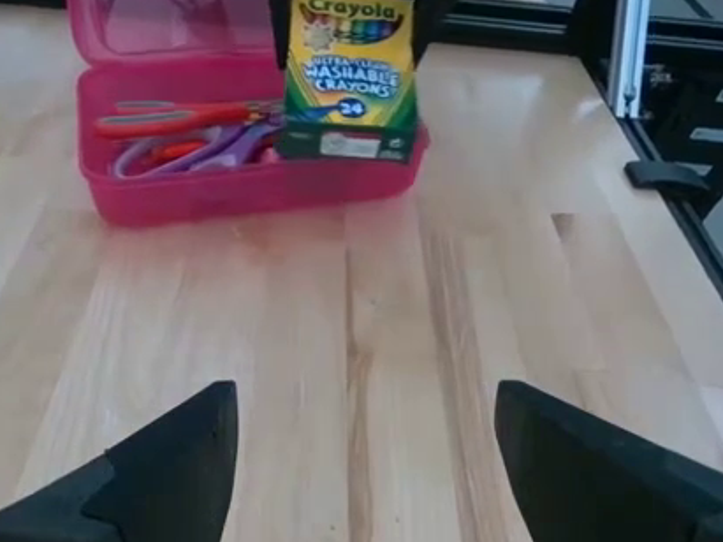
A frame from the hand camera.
### If the gripper slid straight sideways into the scissors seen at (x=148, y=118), which side of the scissors, as the camera sees it, would not take the hit, right or left?
left

### Camera's-eye view: which sideways move, right or left, would carry the gripper clear of the scissors?
right

